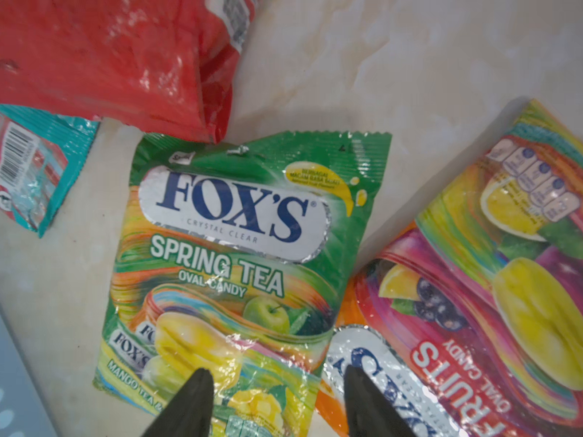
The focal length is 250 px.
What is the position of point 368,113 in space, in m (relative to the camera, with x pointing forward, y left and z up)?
(0.129, -0.038, 0.049)

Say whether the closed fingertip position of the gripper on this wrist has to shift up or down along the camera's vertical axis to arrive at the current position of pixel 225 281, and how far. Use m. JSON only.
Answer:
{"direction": "up", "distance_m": 0.026}

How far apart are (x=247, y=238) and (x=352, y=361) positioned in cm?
7.4

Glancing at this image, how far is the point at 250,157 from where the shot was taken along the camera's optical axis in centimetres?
11.9

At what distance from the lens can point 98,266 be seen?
15.0 cm

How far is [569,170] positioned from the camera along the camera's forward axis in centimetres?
11.1

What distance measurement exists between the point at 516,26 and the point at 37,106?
22.2 centimetres

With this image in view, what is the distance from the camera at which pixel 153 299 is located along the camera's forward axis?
0.408 feet

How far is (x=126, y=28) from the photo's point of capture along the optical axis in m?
0.08

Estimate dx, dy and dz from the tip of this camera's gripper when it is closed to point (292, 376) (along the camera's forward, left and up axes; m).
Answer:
(0.023, -0.004, -0.015)

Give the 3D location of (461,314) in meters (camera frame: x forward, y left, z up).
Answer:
(0.109, -0.074, -0.039)

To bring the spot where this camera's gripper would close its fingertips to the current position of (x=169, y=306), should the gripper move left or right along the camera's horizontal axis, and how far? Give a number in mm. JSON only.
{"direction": "left", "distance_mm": 60}

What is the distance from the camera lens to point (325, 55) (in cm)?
13.1

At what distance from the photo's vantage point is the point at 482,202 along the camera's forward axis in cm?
11.3

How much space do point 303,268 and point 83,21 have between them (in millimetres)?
117

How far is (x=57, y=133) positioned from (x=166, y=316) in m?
0.12

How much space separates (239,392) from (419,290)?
0.10m

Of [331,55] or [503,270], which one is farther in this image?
[331,55]

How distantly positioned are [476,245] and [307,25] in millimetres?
128

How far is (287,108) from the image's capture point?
13.4 cm

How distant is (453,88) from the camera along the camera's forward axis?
0.408 feet

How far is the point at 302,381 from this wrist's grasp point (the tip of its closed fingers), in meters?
0.03

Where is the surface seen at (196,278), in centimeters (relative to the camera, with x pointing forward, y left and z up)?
(12.0, 4.8, -2.8)

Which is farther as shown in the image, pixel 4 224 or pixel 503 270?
pixel 4 224
